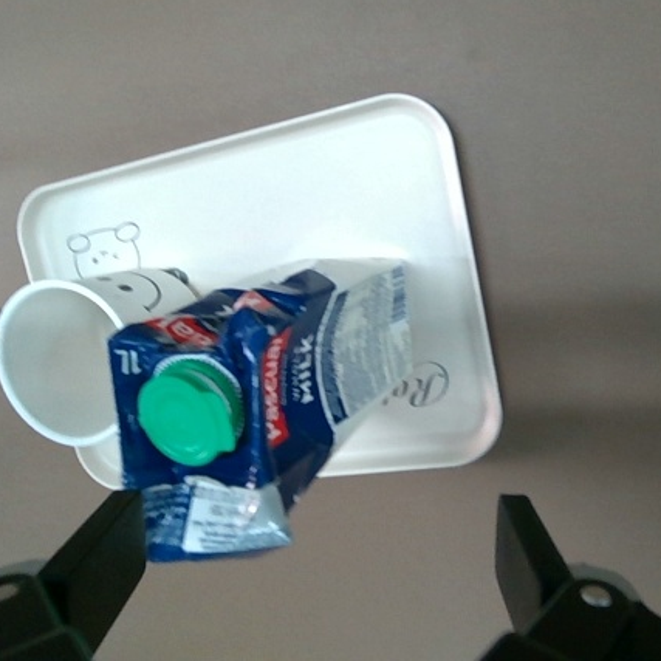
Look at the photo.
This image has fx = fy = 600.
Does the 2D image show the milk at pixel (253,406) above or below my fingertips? above
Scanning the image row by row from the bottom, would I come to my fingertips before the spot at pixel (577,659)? no
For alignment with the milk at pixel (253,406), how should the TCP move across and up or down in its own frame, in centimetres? left 2.4 cm, up 2.2 cm
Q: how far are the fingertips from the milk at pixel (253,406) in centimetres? about 4.0 cm
